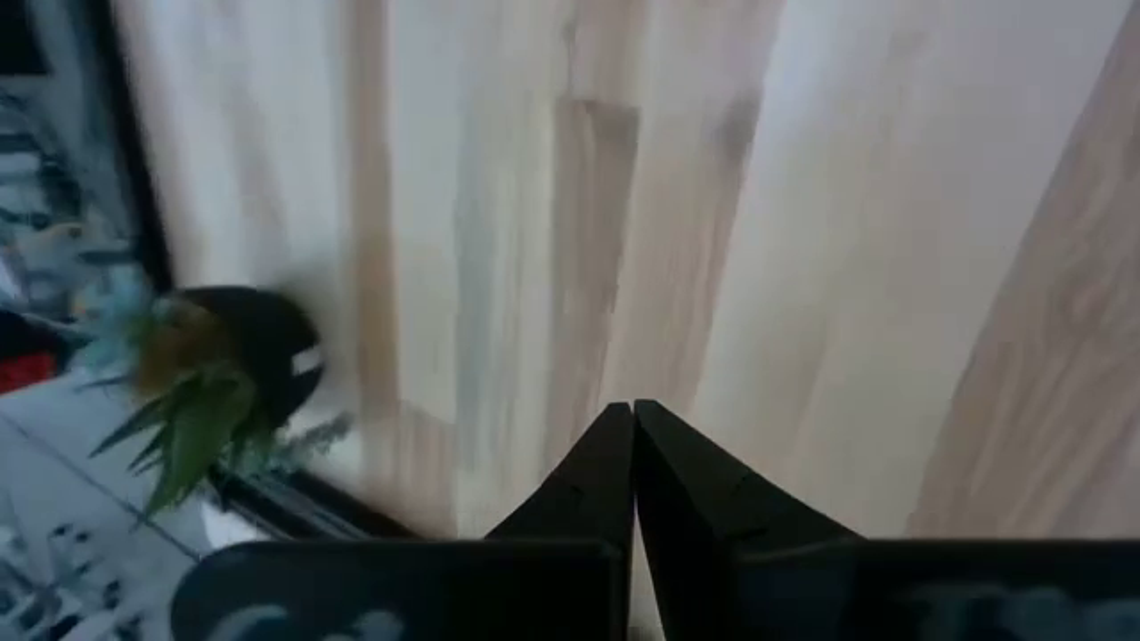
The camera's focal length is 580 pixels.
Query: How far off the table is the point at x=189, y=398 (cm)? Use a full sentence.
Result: The point at x=189, y=398 is 9.0 centimeters above the table.
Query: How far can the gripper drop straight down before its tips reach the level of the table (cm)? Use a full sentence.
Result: The fingertips are 13.1 centimeters off the table.
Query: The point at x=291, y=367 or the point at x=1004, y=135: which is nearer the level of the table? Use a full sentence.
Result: Of the point at x=291, y=367 and the point at x=1004, y=135, the point at x=1004, y=135 is lower.
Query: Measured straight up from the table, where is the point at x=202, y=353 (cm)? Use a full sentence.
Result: Measured up from the table, the point at x=202, y=353 is at 7.6 centimeters.
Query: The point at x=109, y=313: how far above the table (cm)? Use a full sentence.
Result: The point at x=109, y=313 is 9.4 centimeters above the table.
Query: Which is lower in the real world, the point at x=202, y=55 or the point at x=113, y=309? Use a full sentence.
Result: Of the point at x=202, y=55 and the point at x=113, y=309, the point at x=202, y=55 is lower.
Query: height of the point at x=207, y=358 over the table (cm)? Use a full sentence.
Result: Relative to the table, the height of the point at x=207, y=358 is 7.6 centimeters.
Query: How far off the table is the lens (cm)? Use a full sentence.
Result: The lens's height over the table is 21.8 centimeters.
